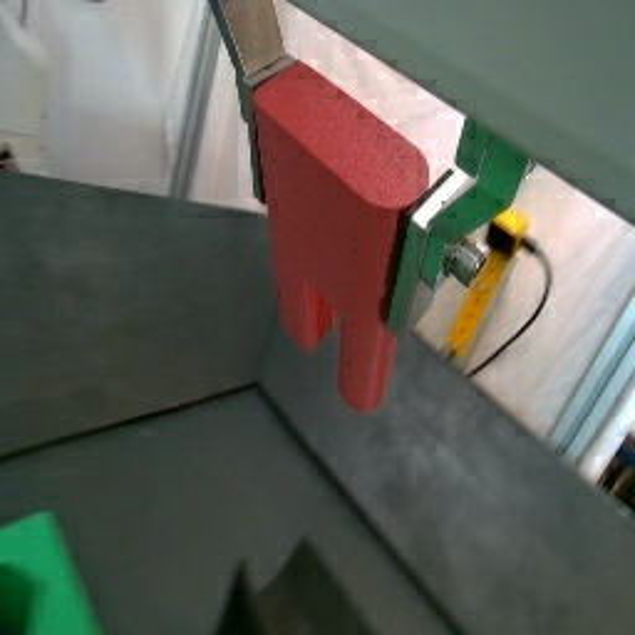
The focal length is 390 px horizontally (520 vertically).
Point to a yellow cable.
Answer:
[509, 241]

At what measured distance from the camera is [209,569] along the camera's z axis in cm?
36.3

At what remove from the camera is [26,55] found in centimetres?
48.2

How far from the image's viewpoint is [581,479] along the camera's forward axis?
46.5 cm

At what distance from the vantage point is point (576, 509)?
451mm

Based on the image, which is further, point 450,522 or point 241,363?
point 241,363

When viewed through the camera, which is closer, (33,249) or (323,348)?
(33,249)

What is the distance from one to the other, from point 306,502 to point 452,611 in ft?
0.611

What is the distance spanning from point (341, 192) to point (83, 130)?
99.0cm

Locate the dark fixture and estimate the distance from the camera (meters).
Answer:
[293, 596], 0.369 meters

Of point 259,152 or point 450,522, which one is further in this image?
point 450,522

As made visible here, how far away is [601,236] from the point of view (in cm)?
52.1

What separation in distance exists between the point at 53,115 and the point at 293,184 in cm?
95.3

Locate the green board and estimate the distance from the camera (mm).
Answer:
(35, 576), 255 mm

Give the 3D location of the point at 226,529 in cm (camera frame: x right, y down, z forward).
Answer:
(-8.6, 16.3, 40.1)

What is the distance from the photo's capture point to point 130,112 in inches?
37.05

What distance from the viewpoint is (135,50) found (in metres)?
0.906

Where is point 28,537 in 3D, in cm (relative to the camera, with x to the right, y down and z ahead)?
(-19.7, 11.4, 27.0)

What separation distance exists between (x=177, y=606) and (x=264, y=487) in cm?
15.1

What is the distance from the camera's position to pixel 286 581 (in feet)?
1.230
